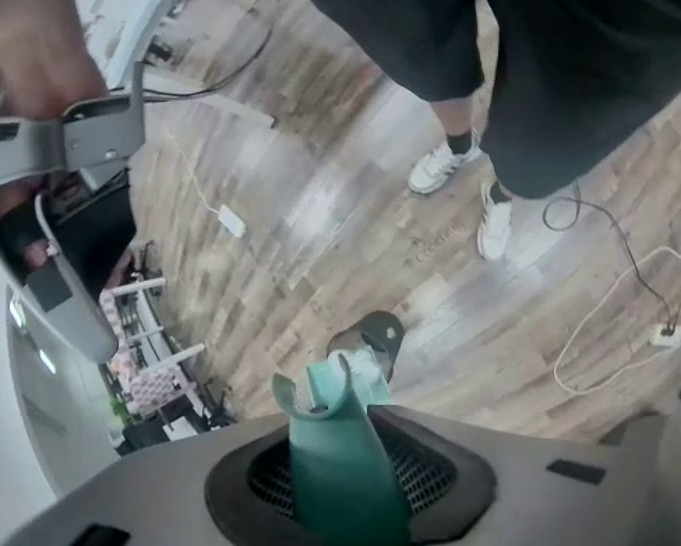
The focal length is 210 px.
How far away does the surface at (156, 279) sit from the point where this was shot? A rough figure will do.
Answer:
About 6 ft.
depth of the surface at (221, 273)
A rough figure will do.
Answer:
About 4 ft.
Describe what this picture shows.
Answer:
A wide-angle view looks down past a grey device with a green curved part toward a floor with cables, where someone in dark clothing and white shoes is standing.
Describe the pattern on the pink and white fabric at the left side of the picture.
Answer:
A checkered pattern
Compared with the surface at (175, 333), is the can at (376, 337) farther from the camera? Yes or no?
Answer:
No.
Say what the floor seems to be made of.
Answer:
Wood or wood-look planks
